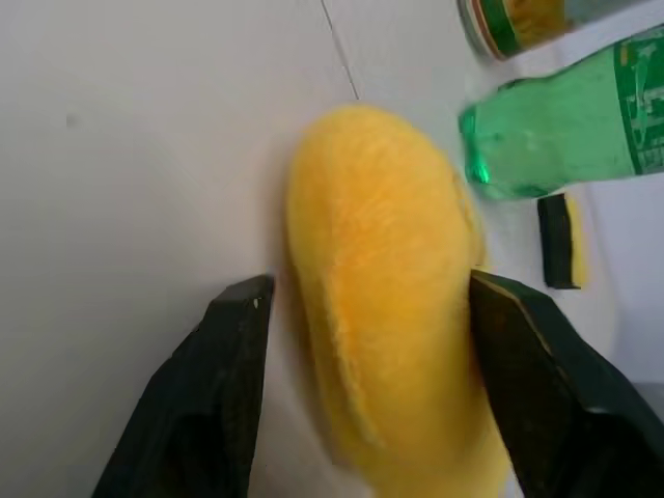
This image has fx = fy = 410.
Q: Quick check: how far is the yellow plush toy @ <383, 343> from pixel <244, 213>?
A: Roughly 2.0 inches
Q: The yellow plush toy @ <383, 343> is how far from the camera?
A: Roughly 3.1 inches
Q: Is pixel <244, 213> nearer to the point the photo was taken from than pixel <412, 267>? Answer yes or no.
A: No
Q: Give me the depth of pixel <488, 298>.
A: Roughly 3.3 inches
